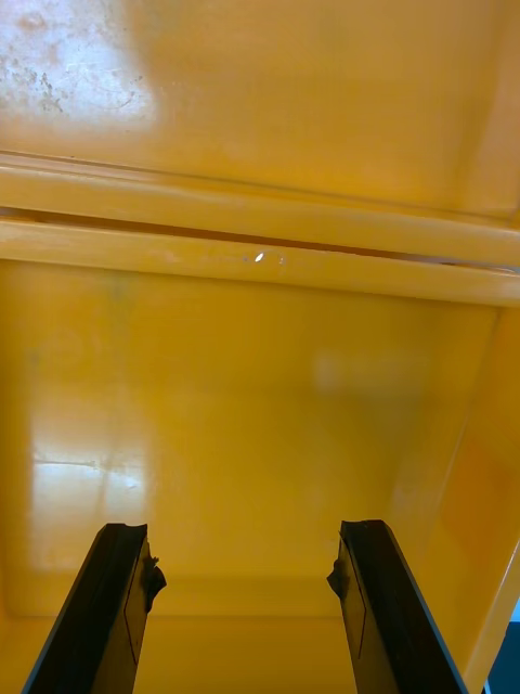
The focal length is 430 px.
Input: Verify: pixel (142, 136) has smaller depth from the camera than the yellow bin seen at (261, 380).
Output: yes
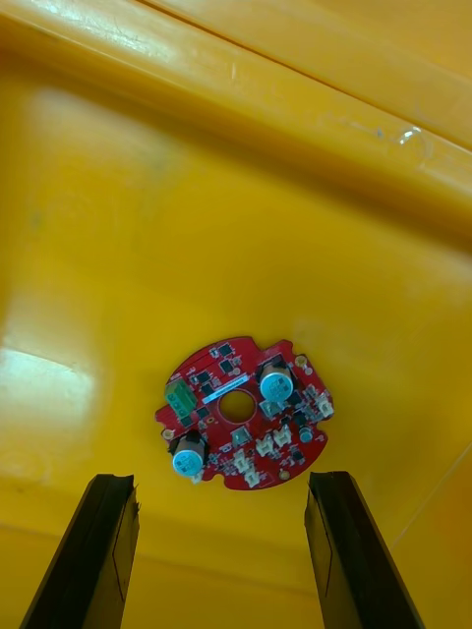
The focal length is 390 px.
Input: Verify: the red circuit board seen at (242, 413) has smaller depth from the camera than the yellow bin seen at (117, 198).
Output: no
